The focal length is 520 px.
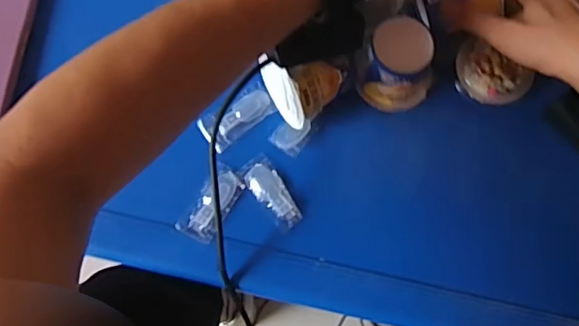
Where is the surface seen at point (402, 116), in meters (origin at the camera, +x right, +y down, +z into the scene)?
(0.098, -0.040, 0.447)

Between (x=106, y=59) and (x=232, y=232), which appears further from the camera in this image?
(x=232, y=232)

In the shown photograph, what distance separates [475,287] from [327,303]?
12.4 centimetres

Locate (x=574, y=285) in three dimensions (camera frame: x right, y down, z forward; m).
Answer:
(0.234, 0.100, 0.407)

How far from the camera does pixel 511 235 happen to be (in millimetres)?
423

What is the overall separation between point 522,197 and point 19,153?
365 millimetres

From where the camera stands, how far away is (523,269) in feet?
1.369

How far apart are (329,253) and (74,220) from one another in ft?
0.724

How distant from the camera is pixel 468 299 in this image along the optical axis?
16.60 inches

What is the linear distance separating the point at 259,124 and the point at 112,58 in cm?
19.7

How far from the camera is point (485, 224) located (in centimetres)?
42.9

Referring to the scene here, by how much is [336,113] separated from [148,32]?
20.9cm

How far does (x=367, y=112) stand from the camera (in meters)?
0.451

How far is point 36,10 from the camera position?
0.481m

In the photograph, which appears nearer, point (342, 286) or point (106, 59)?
point (106, 59)

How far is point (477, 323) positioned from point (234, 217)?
8.75 inches

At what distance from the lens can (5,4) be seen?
0.477 m

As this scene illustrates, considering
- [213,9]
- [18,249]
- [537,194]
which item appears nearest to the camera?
[18,249]

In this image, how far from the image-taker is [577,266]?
16.01 inches

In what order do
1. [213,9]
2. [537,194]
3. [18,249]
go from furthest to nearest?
[537,194] > [213,9] > [18,249]

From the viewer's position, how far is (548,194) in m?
0.418

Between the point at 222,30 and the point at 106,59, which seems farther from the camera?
the point at 222,30

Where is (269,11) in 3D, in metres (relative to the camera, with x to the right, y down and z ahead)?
(-0.011, -0.087, 0.307)
